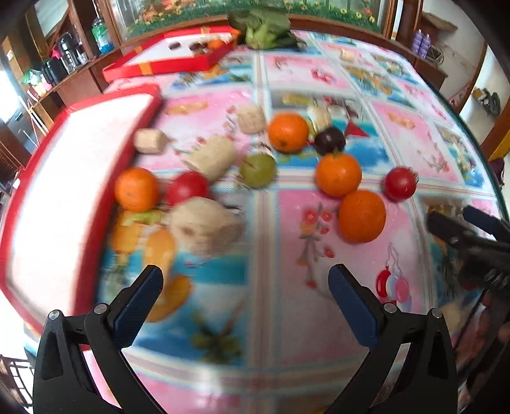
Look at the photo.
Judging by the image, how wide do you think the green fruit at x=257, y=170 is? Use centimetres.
2.6 cm
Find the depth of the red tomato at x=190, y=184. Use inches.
4.9 in
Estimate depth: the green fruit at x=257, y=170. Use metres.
0.133 m
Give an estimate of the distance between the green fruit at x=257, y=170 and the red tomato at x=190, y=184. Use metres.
0.046 m
